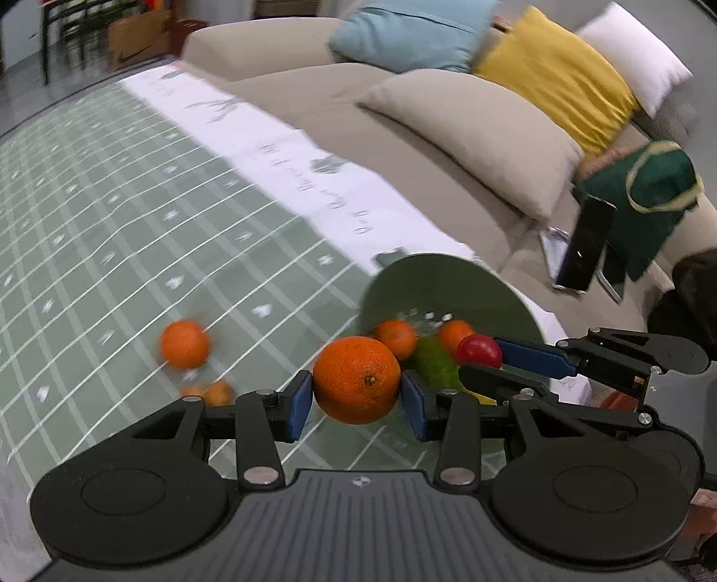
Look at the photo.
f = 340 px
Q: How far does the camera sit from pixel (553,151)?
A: About 56.7 centimeters.
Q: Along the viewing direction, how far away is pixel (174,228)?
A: About 35.7 centimeters.
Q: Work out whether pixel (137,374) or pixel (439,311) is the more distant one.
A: Pixel (439,311).
